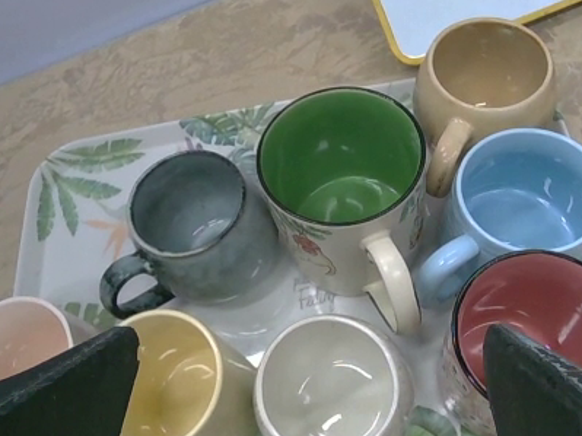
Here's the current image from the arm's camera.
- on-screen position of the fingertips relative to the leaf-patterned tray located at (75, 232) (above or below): below
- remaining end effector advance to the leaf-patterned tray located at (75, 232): 9.7 in
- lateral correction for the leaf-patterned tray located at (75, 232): left
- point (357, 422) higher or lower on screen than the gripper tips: lower
